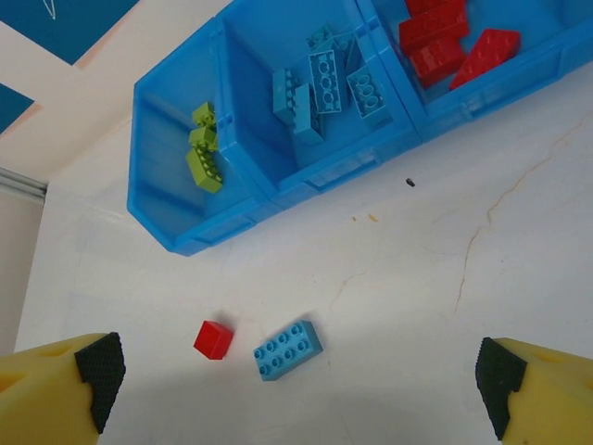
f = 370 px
<question>Measure the width of the red brick located at (213, 339) from the image.</question>
<answer>3.7 cm</answer>
<question>In the actual world, the blue brick located at (288, 349) is how far from the red brick located at (213, 339)?</question>
<answer>10.0 cm</answer>
<question>I need to know which is nearer the camera, the red brick located at (213, 339) or the blue brick located at (288, 349).</question>
<answer>the blue brick</answer>
<question>Could you estimate how far the tray located at (167, 222) is from the camera?</question>
<answer>43.2 cm</answer>
